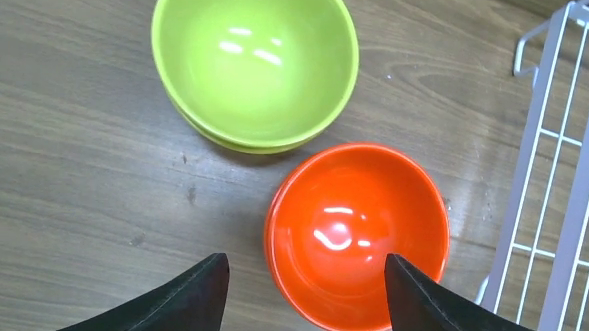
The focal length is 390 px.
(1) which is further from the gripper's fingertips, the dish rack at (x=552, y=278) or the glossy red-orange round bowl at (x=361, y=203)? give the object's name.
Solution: the dish rack
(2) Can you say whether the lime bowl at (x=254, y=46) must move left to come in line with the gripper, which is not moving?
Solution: no
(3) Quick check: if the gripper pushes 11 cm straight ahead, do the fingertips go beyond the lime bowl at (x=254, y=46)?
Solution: no
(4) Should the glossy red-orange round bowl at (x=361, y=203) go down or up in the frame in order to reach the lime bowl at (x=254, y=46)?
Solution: up
